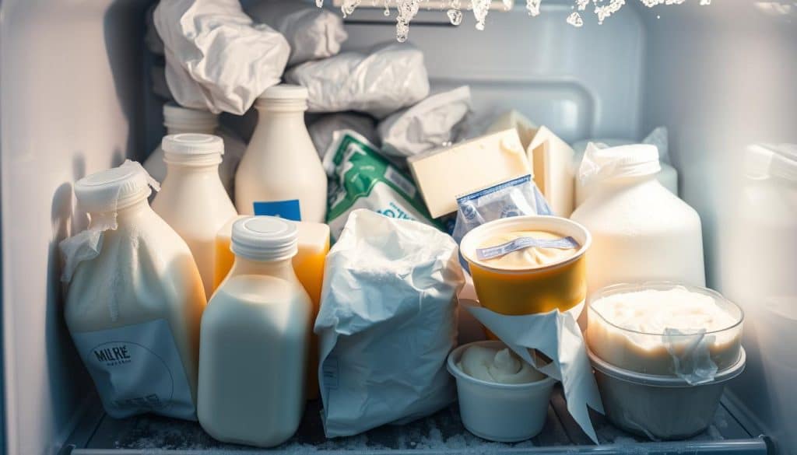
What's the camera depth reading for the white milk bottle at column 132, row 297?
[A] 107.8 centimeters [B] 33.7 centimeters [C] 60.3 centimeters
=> [A]
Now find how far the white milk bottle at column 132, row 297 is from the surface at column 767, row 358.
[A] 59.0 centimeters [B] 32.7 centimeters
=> [A]
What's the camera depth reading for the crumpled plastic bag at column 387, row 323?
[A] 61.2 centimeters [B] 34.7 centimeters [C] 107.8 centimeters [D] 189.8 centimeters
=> [C]
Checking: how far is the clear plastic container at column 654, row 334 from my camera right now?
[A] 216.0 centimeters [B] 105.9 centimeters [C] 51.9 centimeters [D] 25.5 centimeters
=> [B]
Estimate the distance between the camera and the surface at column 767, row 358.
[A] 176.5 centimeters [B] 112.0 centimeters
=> [B]
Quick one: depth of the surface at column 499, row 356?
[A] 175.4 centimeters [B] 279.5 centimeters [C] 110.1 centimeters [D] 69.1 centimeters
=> [C]
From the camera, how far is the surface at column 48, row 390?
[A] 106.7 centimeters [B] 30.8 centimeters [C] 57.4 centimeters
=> [A]
